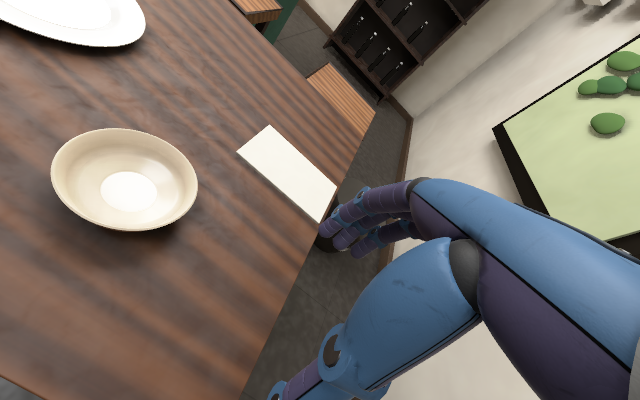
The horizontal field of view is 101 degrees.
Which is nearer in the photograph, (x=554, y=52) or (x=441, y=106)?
(x=554, y=52)

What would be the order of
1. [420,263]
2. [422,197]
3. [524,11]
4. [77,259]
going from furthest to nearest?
[524,11], [77,259], [422,197], [420,263]

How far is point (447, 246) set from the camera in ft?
0.270

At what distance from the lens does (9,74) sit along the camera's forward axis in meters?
0.343

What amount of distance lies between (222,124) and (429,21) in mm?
3451

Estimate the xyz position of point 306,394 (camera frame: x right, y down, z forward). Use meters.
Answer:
(-0.005, 0.074, 0.101)

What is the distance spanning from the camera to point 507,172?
5.137 feet

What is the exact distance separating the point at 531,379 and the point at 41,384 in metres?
0.372

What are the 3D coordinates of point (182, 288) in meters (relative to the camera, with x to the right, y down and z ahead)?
(-0.180, 0.116, 0.346)

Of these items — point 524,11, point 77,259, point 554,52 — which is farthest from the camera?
point 524,11

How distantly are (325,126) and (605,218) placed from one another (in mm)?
988

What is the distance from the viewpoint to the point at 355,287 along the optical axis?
163.1 cm

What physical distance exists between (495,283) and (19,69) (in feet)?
1.854

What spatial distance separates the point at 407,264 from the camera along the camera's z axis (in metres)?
0.085

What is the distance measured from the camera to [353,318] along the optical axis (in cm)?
9.4

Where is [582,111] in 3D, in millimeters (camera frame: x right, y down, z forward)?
(1287, -434, 1294)

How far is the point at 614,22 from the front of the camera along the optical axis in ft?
5.806

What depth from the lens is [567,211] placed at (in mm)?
1003

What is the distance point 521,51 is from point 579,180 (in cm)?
228.7

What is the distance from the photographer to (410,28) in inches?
122.78

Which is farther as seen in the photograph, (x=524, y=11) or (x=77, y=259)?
(x=524, y=11)

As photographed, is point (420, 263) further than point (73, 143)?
No

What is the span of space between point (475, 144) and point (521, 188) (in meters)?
0.906
